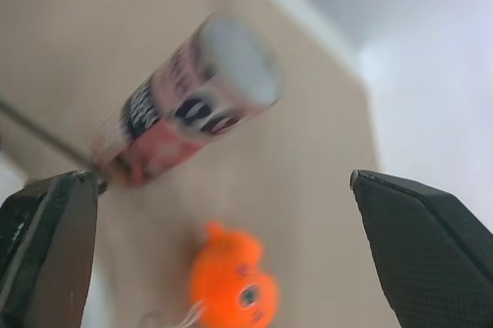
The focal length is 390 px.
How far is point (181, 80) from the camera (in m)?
0.25
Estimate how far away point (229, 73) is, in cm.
24.1
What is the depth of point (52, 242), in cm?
6.4
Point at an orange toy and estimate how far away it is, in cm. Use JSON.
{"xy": [237, 295], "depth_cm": 30.3}
